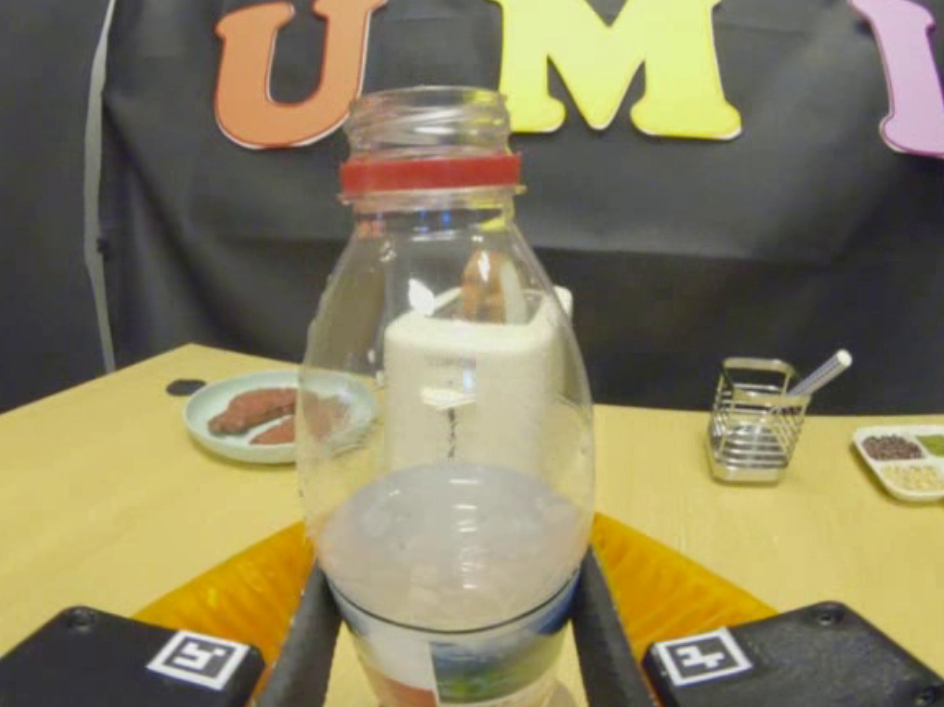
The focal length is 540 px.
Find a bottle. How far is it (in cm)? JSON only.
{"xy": [447, 461], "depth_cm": 9.0}
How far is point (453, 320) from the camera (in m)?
0.090
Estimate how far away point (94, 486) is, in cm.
40.0
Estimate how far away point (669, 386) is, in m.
0.652
